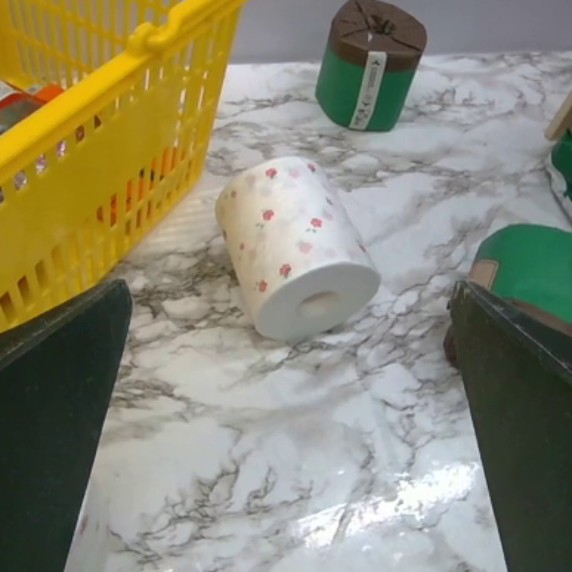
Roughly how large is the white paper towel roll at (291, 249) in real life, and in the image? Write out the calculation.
True size ≈ 15.0 cm
Edge pixels: (251, 168), (330, 327)
Apparent size = √((330 − 251)² + (327 − 168)²) = 178 px
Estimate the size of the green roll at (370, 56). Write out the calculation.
True size ≈ 15.0 cm
Edge pixels: (347, 127), (388, 4)
Apparent size = √((388 − 347)² + (127 − 4)²) = 130 px
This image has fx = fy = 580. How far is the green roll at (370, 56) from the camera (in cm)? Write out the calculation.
Distance from the camera = focal length × true size / apparent size = 580 × 15.0 / 130 = 66.9 cm
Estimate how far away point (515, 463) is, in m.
0.106
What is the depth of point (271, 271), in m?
0.432
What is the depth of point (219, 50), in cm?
45.6
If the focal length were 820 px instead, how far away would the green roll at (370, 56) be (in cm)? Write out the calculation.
Distance from the camera = focal length × true size / apparent size = 820 × 15.0 / 130 = 94.6 cm
